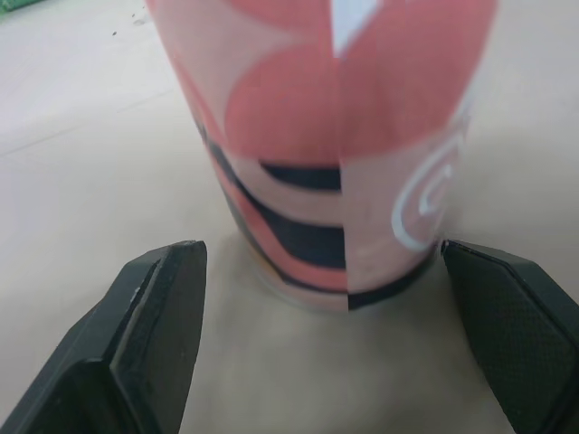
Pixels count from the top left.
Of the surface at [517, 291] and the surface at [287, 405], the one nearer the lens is the surface at [517, 291].
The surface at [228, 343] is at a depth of 10.2 cm.
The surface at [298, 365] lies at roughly 9.4 cm from the camera.
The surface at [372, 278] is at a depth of 8.9 cm.
